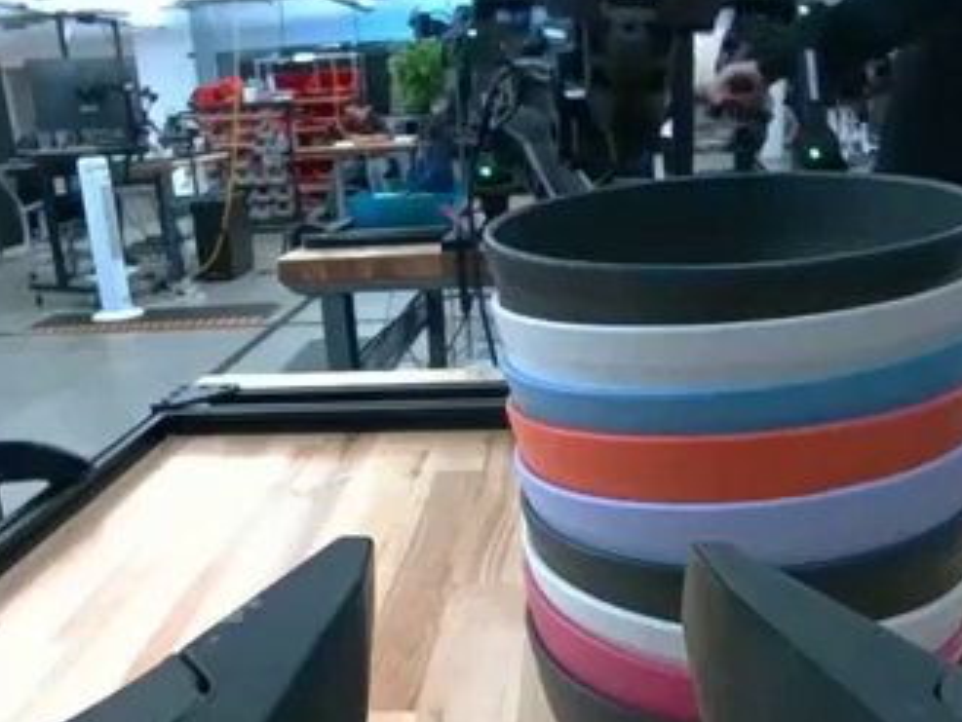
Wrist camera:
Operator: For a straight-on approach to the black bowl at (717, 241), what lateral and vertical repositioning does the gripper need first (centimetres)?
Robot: 8.3 right, 0.0 up
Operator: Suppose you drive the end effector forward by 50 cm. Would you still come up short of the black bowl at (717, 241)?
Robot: Nope.
